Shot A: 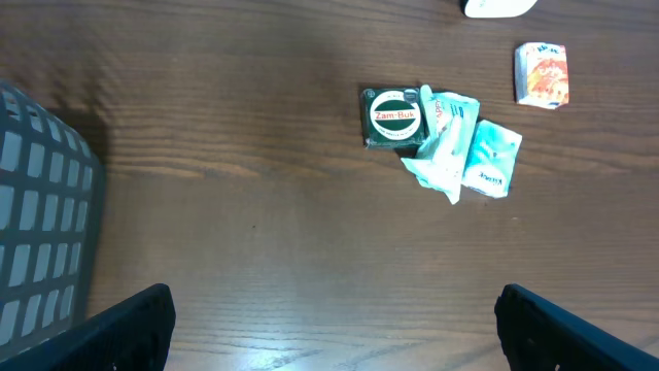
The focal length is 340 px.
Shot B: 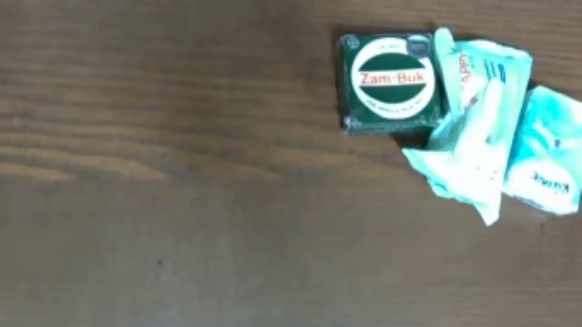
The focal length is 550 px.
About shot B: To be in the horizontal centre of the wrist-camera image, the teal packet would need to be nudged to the left.
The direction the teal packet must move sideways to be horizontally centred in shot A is left.
